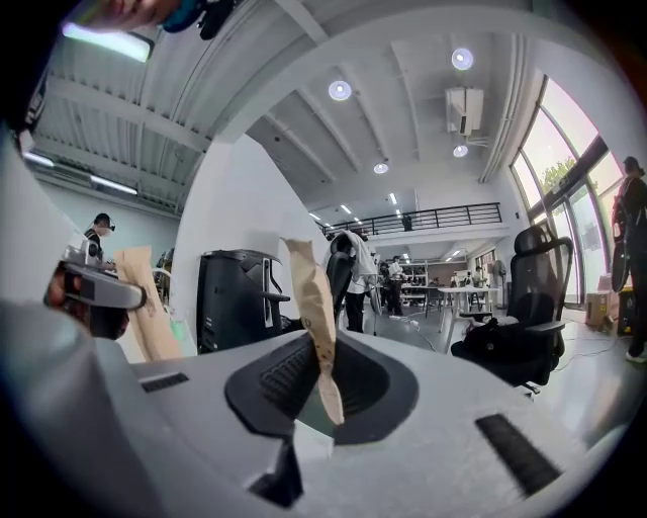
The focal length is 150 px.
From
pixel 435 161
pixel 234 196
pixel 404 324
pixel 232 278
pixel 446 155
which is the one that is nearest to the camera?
pixel 232 278

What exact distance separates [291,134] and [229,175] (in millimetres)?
3964

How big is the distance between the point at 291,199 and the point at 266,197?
78.8 cm

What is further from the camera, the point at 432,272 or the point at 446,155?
the point at 432,272

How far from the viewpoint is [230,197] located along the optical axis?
2.17 meters

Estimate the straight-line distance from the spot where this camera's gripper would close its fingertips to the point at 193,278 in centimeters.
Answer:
156.4

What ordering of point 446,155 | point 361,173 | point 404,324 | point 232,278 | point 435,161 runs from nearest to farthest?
point 232,278 → point 404,324 → point 446,155 → point 435,161 → point 361,173

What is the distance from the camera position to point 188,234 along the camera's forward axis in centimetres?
108.4

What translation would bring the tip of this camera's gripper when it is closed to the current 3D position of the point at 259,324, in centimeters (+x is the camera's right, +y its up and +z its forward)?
(-56.2, -54.3, 106.5)

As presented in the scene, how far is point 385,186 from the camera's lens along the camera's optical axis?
5942mm

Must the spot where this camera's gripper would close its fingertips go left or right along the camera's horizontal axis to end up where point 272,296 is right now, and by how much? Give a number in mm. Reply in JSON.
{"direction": "left", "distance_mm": 311}

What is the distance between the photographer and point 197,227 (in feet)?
3.79

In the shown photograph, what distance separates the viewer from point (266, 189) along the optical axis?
2890 millimetres

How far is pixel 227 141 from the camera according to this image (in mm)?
1331

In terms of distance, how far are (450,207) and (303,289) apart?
251.97 inches

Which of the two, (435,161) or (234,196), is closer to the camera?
(234,196)

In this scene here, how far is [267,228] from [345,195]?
5.10 meters

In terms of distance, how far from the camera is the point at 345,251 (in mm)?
1050

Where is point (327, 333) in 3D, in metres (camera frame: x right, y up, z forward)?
(0.001, -0.049, 0.087)

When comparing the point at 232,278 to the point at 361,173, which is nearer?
the point at 232,278

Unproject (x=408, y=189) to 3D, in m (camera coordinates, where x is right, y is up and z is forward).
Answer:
(3.343, 2.615, 5.411)

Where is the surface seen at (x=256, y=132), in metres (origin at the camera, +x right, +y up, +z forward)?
(-2.549, 4.487, 4.379)

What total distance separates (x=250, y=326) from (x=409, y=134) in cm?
668.4

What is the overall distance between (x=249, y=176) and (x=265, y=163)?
65.9 cm

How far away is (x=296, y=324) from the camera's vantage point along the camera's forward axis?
1.04 m

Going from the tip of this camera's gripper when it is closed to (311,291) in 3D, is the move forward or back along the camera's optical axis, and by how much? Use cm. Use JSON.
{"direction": "back", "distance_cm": 1.8}

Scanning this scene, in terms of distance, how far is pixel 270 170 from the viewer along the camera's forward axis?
302.9cm
